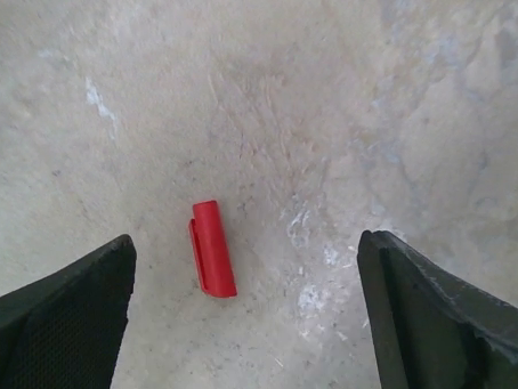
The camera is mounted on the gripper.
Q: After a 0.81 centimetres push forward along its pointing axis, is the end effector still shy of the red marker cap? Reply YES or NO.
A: YES
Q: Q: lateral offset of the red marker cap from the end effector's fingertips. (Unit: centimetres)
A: Left: 2.0 centimetres
